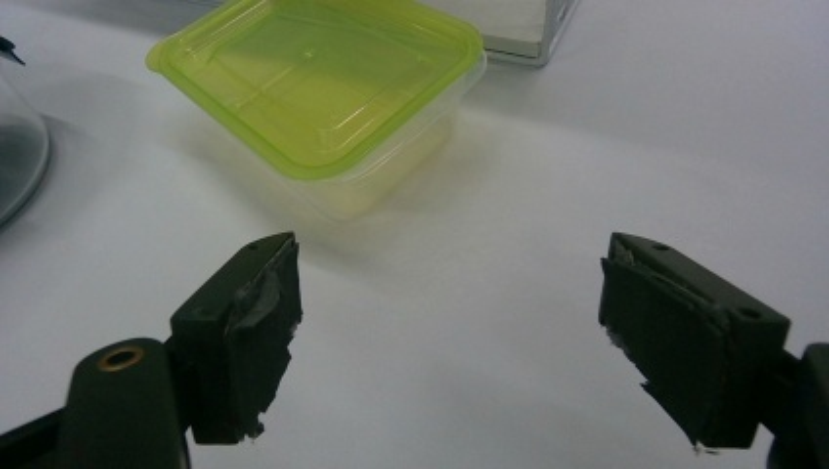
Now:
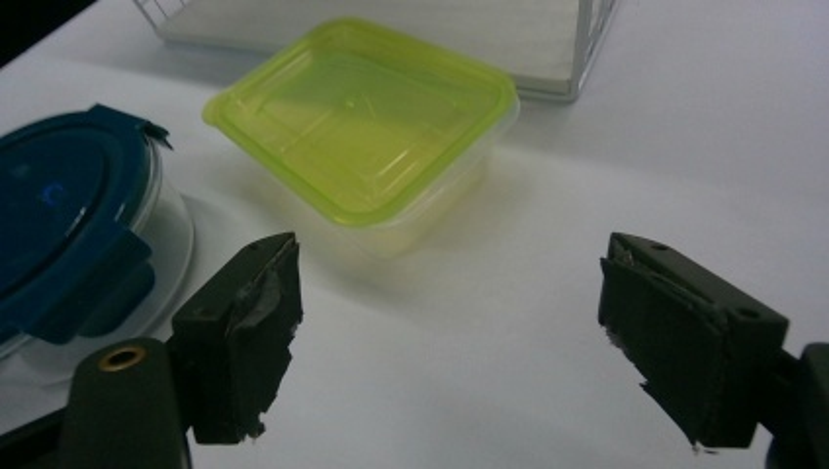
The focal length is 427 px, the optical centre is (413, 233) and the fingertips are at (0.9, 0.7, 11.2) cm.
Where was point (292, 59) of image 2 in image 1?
[248, 7]
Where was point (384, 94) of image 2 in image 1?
[345, 47]
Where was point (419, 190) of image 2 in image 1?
[375, 145]
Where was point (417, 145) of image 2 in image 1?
[377, 100]
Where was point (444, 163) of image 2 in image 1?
[403, 118]
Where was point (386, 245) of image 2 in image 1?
[342, 205]
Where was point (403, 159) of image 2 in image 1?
[361, 113]
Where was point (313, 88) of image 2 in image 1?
[271, 39]
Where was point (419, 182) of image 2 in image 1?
[376, 137]
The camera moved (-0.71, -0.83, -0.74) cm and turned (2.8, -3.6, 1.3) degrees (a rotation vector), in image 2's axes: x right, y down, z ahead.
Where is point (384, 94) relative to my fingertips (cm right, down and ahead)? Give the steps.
Match in image 1: (345, 47)
Lens distortion: small
Without the rotation = (345, 47) rotated by (-2.8, 3.6, -1.3) degrees = (369, 74)
Shift in y = 74 - 94 = -20 px
Pixels from centre = 74 - 233 = -159 px
Depth = (focal length · move down - pixels from centre · move ahead) / shift = (427 · (-0.83) - (-159) · (-0.74)) / (-20) = (-354.41 - 117.66) / (-20) = -472.07 / (-20) = 23.6 cm
Right of the camera = (x - centre x) · depth / focal length = (384 - 413) · 23.6 / 427 = -1.6 cm
Down from the camera = (y - centre y) · depth / focal length = (94 - 233) · 23.6 / 427 = -7.7 cm
Offset = (right, down, depth) - fingertips = (-1.6, -7.7, 23.6) - (0.9, 0.7, 11.2) = (-2.5, -8.4, 12.4) cm
Between the fingers? no
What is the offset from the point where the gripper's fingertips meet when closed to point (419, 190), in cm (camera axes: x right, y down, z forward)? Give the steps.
Match in image 1: (375, 145)
Lens distortion: small
Without the rotation = (375, 145) rotated by (-2.8, 3.6, -1.3) degrees = (400, 167)
Shift in y = 167 - 190 = -23 px
Pixels from centre = 167 - 233 = -66 px
Depth = (focal length · move down - pixels from centre · move ahead) / shift = (427 · (-0.83) - (-66) · (-0.74)) / (-23) = (-354.41 - 48.84) / (-23) = -403.25 / (-23) = 17.5 cm
Right of the camera = (x - centre x) · depth / focal length = (419 - 413) · 17.5 / 427 = 0.2 cm
Down from the camera = (y - centre y) · depth / focal length = (190 - 233) · 17.5 / 427 = -1.8 cm
Offset = (right, down, depth) - fingertips = (0.2, -1.8, 17.5) - (0.9, 0.7, 11.2) = (-0.7, -2.5, 6.3) cm
Between the fingers? no
